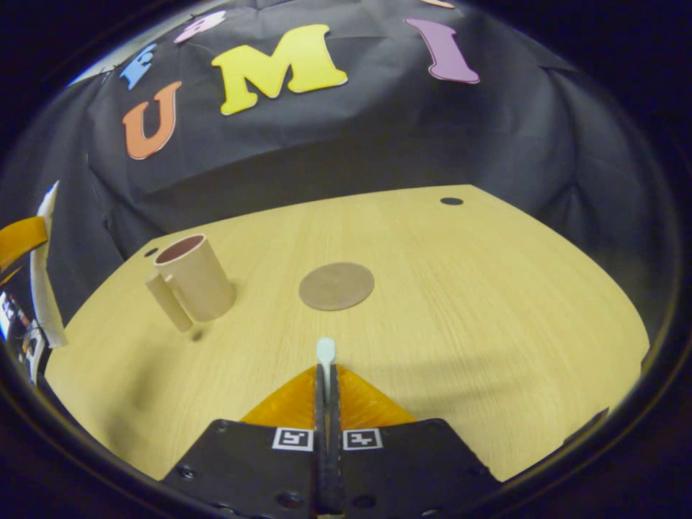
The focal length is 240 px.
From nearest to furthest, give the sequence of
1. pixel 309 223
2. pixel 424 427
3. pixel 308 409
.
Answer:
pixel 424 427, pixel 308 409, pixel 309 223

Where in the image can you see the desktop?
(479, 303)

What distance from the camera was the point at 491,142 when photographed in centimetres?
45.4

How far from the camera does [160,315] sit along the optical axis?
267mm

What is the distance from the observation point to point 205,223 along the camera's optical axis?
2.087ft

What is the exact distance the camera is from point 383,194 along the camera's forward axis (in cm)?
57.2

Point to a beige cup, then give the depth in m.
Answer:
(194, 279), 0.216 m

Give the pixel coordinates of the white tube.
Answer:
(42, 281)

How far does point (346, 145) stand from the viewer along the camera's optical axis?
50.6 centimetres

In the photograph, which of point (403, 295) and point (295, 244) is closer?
point (403, 295)

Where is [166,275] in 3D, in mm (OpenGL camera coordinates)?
(-194, -18, -195)

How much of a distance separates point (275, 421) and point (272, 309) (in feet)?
0.63

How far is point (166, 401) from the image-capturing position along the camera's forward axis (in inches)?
5.22

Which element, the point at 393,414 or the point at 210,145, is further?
the point at 210,145

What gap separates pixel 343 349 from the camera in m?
0.19

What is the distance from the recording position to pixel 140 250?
23.62 inches

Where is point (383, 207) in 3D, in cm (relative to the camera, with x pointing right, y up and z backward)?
(8.5, 13.1, -49.9)

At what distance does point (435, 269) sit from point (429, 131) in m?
0.43

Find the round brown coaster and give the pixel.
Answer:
(336, 286)

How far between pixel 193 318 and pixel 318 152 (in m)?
0.49

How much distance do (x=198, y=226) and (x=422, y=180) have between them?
697 mm
